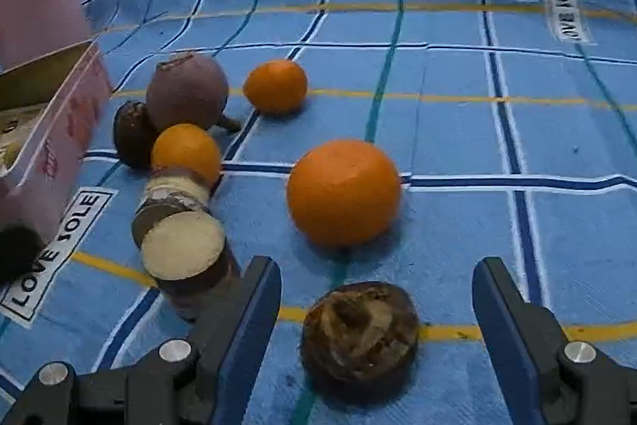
> I'm wondering whether the larger yellow-brown fruit at (342, 188) is less wide than 2.3 centimetres.
no
> what is distance of the larger yellow-brown fruit at (342, 188) to the camera
(in centimeters)
16.4 centimetres or so.
